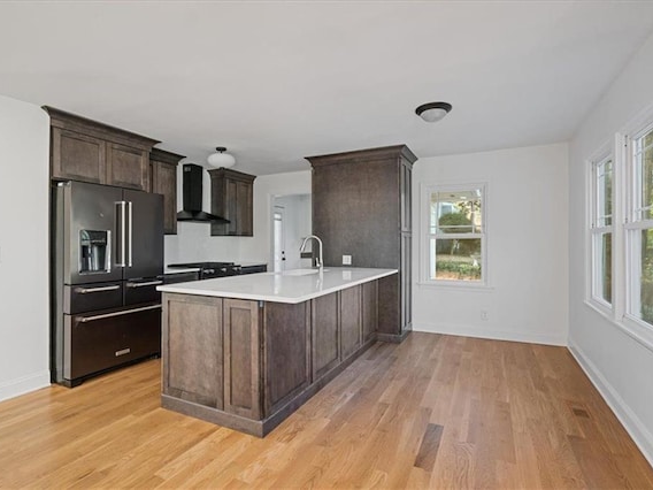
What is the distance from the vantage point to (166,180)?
15.5 ft

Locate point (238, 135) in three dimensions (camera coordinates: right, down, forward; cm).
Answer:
(-94, -118, 395)

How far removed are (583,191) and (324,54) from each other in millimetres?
2885

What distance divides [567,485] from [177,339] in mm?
2467

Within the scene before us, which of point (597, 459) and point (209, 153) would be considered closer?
point (597, 459)

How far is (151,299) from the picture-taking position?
3.80m

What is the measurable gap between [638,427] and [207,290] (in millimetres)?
2785

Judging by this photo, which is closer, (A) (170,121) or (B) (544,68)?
(B) (544,68)

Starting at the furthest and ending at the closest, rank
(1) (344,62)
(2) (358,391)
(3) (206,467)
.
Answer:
(2) (358,391), (1) (344,62), (3) (206,467)

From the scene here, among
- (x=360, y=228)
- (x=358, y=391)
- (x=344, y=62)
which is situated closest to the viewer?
(x=344, y=62)

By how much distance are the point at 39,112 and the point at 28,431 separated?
248cm

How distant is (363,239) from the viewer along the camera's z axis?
15.3 feet

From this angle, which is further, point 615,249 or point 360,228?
point 360,228

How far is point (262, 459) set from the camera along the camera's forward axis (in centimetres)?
207

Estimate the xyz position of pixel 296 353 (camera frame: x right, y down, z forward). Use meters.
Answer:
(-0.22, 0.80, 2.71)

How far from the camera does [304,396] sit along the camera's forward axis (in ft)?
9.10

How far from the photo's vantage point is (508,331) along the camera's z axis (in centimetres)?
452

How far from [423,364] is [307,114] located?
8.70 feet

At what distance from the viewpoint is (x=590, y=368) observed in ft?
10.5

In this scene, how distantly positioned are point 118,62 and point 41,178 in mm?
1495

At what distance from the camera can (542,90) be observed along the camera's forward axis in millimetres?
2770

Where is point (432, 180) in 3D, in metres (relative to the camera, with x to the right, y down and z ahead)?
(1.43, -0.87, 4.90)

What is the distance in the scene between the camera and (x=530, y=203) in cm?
440
